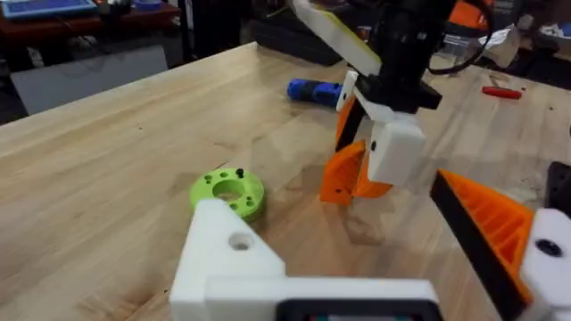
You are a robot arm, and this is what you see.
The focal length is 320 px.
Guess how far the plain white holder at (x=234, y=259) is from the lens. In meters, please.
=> 0.101 meters
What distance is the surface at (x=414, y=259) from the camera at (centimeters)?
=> 35.4 centimeters
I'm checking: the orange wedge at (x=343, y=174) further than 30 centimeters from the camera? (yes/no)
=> yes
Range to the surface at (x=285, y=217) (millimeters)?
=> 387 millimeters
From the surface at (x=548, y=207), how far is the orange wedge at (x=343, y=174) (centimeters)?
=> 28.5 centimeters
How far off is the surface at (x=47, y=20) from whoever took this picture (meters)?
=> 1.201 meters
